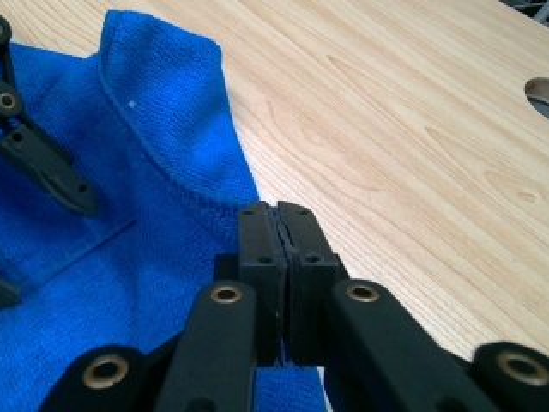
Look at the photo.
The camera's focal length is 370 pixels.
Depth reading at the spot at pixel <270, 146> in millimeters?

193 mm.

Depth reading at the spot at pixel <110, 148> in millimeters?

161 mm.

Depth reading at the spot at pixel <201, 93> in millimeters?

176 mm.

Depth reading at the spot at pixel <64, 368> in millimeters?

106 mm.

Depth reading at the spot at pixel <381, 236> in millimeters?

178 mm.

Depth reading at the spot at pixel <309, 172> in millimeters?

190 mm.

